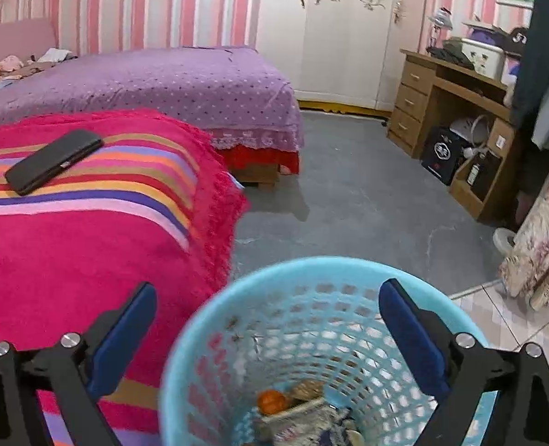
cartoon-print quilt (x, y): No cartoon-print quilt in this image.
desk position in the image: (x=440, y=92)
pixel of the basket: (x=312, y=312)
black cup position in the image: Not in this picture.
